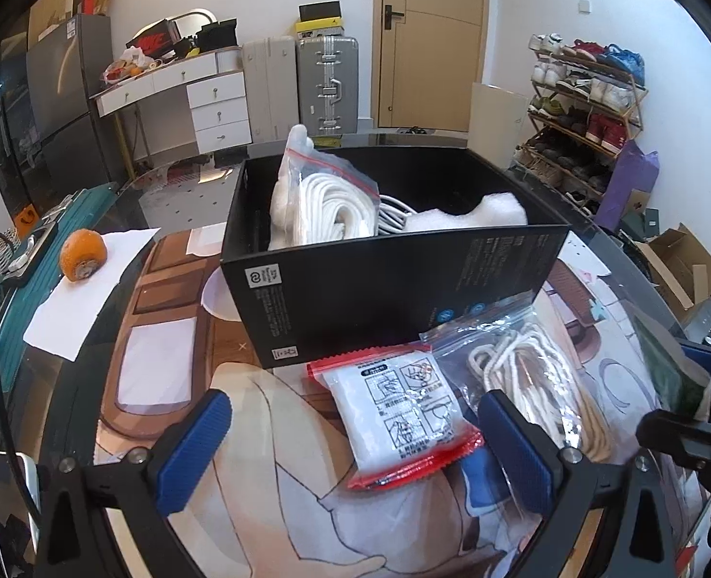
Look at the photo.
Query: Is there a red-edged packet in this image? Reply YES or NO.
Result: YES
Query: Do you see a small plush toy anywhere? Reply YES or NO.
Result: NO
